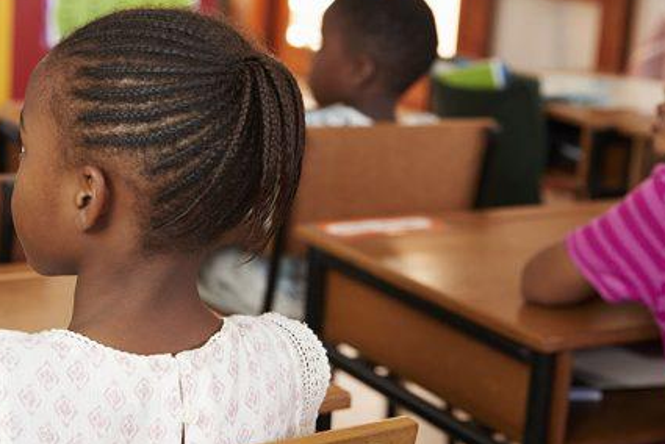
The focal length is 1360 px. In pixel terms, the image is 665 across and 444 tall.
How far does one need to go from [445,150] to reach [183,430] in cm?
168

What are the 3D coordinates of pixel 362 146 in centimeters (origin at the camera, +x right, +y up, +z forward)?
(6, 15, 266)

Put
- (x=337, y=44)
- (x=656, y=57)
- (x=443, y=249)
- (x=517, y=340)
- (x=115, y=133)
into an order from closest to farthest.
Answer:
(x=115, y=133), (x=517, y=340), (x=443, y=249), (x=337, y=44), (x=656, y=57)

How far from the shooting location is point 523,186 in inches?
141

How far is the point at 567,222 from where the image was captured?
2617 mm

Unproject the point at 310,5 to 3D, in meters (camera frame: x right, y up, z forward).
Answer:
(-0.12, 1.19, 7.46)

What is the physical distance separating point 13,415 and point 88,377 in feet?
0.23

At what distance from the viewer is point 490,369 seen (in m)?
2.07

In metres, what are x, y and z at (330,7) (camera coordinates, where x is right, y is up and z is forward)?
(0.00, 0.46, 2.88)

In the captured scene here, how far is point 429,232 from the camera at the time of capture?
7.98 feet

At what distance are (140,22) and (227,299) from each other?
1.85 m

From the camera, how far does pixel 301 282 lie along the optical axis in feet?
9.82

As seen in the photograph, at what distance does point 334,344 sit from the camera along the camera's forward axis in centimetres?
240

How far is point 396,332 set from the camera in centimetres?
224

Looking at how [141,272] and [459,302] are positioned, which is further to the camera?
[459,302]

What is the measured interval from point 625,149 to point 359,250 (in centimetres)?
204

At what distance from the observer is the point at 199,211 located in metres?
1.15

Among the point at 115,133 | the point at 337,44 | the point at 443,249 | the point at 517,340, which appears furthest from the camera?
the point at 337,44

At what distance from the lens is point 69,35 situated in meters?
1.22

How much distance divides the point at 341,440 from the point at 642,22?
177 inches

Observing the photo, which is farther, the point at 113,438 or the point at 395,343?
the point at 395,343

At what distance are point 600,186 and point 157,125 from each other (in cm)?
320
